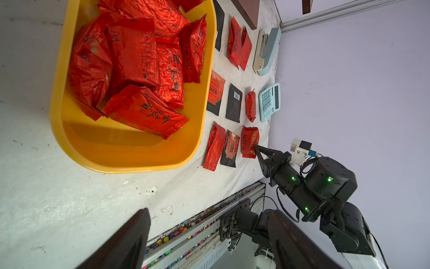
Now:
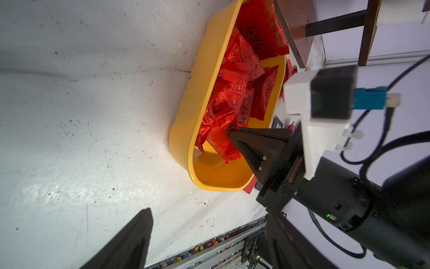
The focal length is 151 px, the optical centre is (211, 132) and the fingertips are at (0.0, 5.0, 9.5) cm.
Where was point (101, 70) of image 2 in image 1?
out of view
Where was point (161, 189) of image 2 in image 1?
[70, 186]
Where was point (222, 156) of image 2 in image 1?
[155, 134]
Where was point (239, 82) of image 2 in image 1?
[144, 41]
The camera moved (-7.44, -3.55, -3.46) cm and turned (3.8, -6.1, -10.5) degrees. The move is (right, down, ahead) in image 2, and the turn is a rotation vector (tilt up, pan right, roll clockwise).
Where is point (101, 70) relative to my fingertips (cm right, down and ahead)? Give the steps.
Same point in image 1: out of view, so can't triangulate
Depth by eye ≈ 14.3 cm
Right of the camera ≈ -10.4 cm
Down from the camera ≈ -5.5 cm
Offset = (right, down, depth) - fingertips = (-10.4, -5.5, 14.3) - (0.0, 5.0, 9.5) = (-10.4, -10.5, 4.8) cm
Would closing now pinch that exact spot? no
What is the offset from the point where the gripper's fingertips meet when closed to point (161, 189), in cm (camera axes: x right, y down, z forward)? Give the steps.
Same point in image 1: (70, 186)
Lens distortion: small
Corrected for the turn = (70, 186) rotated by (-3.8, 6.1, 10.5) degrees = (88, 168)
Disparity in x = 88 - 161 = -73 px
Pixels from centre = 88 - 211 = -123 px
Depth = (focal length · move right - pixels from centre · move ahead) / disparity = (151 · (-7.44) - (-123) · (-3.46)) / (-73) = (-1123.44 - 425.58) / (-73) = -1549.02 / (-73) = 21.2 cm
Right of the camera ≈ -7.0 cm
Down from the camera ≈ 7.5 cm
Offset = (right, down, depth) - fingertips = (-7.0, 7.5, 21.2) - (0.0, 5.0, 9.5) = (-7.0, 2.5, 11.7) cm
Would closing now pinch that exact spot? no
